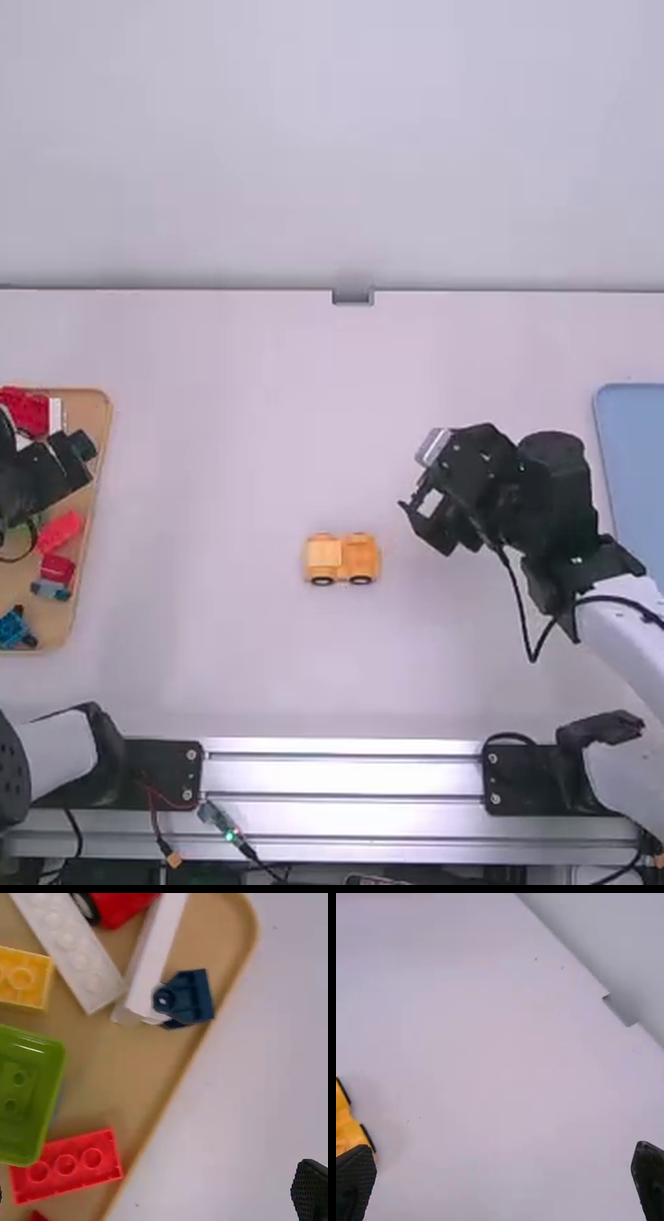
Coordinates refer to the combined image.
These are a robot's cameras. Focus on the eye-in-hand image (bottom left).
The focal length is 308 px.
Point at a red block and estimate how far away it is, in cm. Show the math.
Position in the image: (67, 1165)
Edges: (10, 1179), (118, 1152)
Span in the image = sqrt((118 - 10)**2 + (1179 - 1152)**2) = 111 px
Real span ~ 6.5 cm
Depth = focal length * real span / span in the image = 308 * 6.5 / 111 = 18.0 cm
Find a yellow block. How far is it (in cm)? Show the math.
Position in the image: (5, 975)
Edges: (0, 1002), (10, 948)
Span in the image = sqrt((10 - 0)**2 + (1002 - 948)**2) = 55 px
Real span ~ 3.3 cm
Depth = focal length * real span / span in the image = 308 * 3.3 / 55 = 18.5 cm
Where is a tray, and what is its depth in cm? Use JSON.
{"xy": [104, 1057], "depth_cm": 20.6}
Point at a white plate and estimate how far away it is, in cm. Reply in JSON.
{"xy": [67, 940], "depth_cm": 19.2}
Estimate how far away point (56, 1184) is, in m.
0.183
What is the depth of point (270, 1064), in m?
0.235
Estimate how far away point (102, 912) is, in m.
0.191
